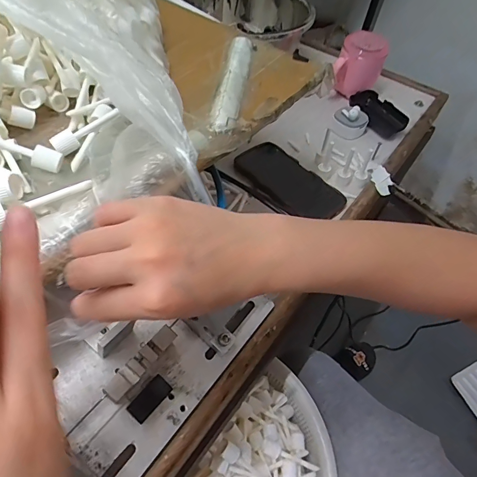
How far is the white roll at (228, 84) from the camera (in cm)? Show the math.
Opposite edges: (245, 36), (219, 133)
Real size across the line of sight ~ 10.8 cm
Size in the image = sqrt((245 - 219)**2 + (133 - 36)**2) = 100 px
Focal length ~ 370 px
Distance = focal length * real size / size in the image = 370 * 10.8 / 100 = 40.0 cm
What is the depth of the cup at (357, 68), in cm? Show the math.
Opposite edges: (374, 32), (345, 97)
Real size across the line of sight ~ 12.8 cm
Size in the image = sqrt((374 - 345)**2 + (97 - 32)**2) = 71 px
Distance = focal length * real size / size in the image = 370 * 12.8 / 71 = 66.7 cm
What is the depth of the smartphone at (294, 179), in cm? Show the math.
Opposite edges: (241, 153), (331, 218)
Real size across the line of sight ~ 16.3 cm
Size in the image = sqrt((331 - 241)**2 + (218 - 153)**2) = 111 px
Distance = focal length * real size / size in the image = 370 * 16.3 / 111 = 54.3 cm
